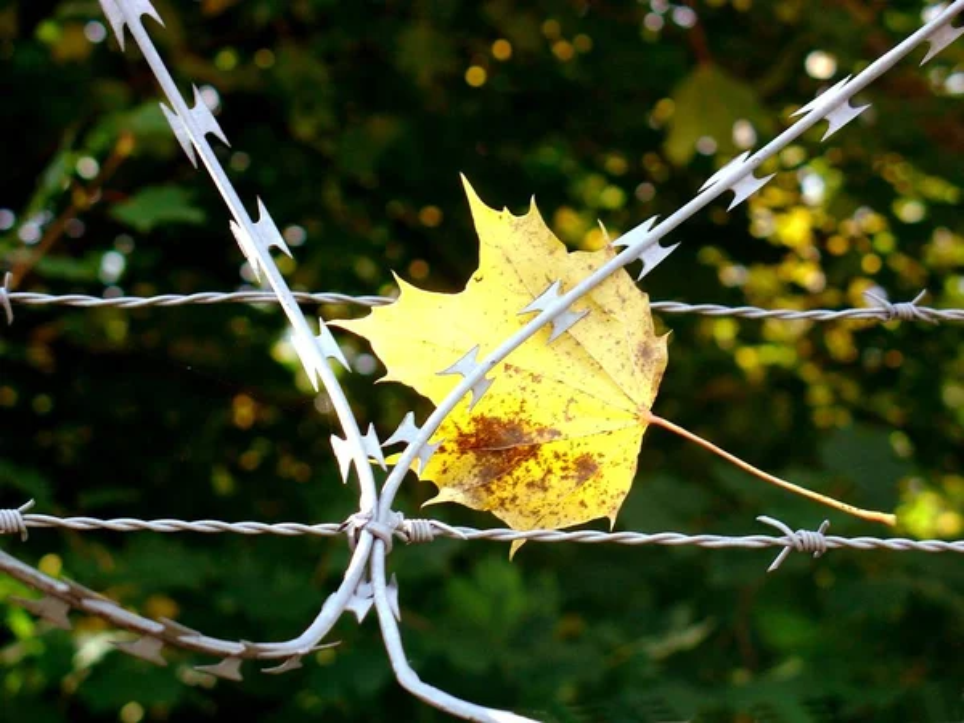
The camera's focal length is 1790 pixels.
Determine the physical width of the maple leaf seen at 539,386. In m, please.

~0.094 m

Which object, the blurred green leaf seen at 158,209 or the wire knot seen at 797,540, has more distance to the camera?

The blurred green leaf

Judging by the image, how wide do you think the leaf stem seen at 770,476 is in m?

~0.002 m

i need the depth for the maple leaf seen at 539,386
In m, please.

~0.560 m

Compute the real length of the leaf stem seen at 770,476. In m, please.

~0.084 m

